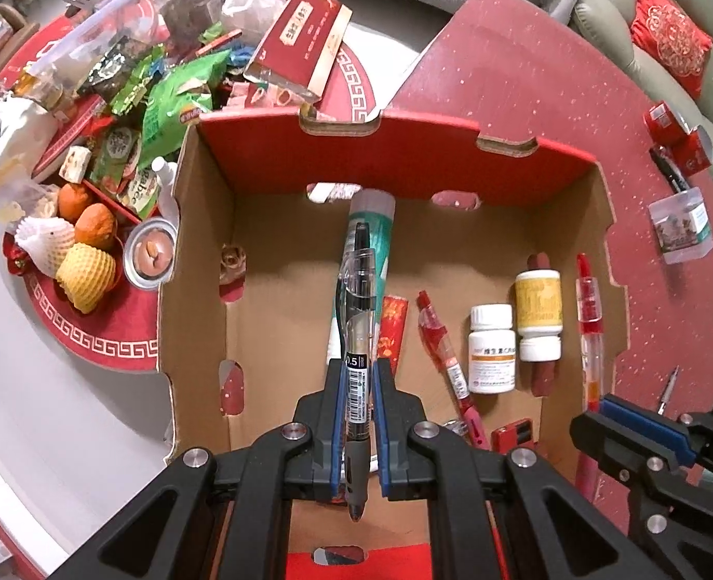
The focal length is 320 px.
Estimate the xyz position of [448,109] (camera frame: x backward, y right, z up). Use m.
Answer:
(-0.256, 0.086, 0.169)

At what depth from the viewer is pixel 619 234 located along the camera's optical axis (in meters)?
0.26

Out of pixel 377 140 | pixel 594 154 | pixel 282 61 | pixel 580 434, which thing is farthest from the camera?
pixel 282 61

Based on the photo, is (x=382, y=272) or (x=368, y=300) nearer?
(x=368, y=300)

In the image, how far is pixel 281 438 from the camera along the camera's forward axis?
0.08 metres

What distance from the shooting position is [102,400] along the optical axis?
696mm

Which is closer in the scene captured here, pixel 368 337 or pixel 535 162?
pixel 368 337

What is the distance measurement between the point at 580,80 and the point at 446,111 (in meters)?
0.27

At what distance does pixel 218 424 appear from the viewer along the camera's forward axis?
180mm

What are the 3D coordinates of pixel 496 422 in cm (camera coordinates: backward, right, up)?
(-21.7, 10.9, -10.3)

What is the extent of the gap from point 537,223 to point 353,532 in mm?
292

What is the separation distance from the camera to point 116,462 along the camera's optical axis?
0.68 metres

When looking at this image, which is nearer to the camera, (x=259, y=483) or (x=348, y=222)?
(x=259, y=483)

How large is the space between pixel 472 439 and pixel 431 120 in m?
0.21

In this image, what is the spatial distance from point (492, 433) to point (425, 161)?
20.3 centimetres

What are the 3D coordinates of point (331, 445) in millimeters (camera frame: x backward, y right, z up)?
(-78, -7, -41)

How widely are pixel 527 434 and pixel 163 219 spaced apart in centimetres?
42.5

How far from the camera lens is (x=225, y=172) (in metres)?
0.19

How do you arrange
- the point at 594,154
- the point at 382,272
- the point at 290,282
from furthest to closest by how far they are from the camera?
the point at 594,154 > the point at 290,282 > the point at 382,272

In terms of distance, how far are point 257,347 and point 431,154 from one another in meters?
0.17

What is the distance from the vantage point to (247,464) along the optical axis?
6.7 cm

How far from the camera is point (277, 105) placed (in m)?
0.36

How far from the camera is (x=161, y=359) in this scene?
0.388 ft
